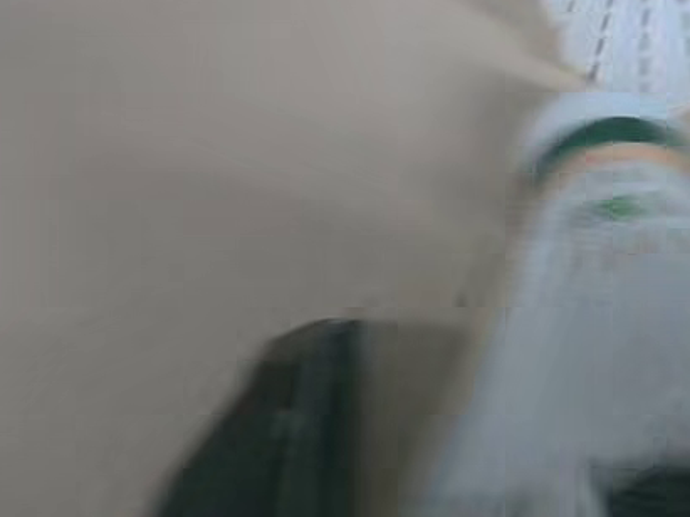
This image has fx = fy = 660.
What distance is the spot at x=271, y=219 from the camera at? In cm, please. Estimated at 11.1cm.
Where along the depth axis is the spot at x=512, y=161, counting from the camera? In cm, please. Its depth is about 12.5cm.
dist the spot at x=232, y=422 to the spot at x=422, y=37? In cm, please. roughly 9.6cm
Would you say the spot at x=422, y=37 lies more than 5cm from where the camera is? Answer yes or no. Yes.
